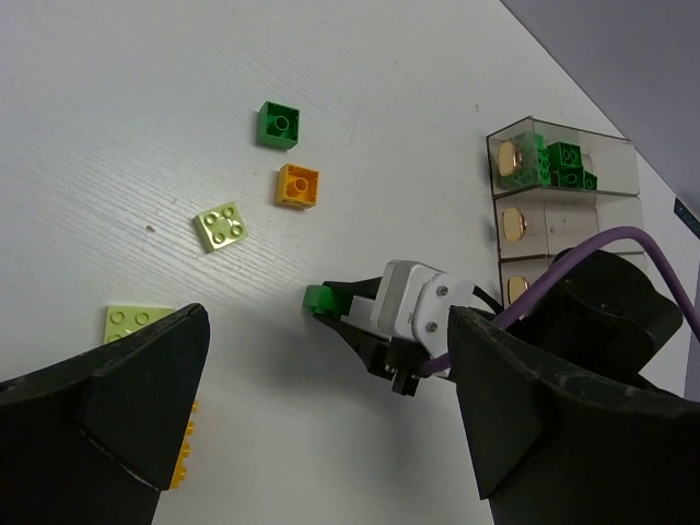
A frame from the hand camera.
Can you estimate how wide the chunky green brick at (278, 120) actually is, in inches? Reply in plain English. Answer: The width across the chunky green brick at (278, 120) works out to 1.4 in.
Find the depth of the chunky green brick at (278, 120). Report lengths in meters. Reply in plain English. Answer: The chunky green brick at (278, 120) appears at a camera distance of 0.382 m.
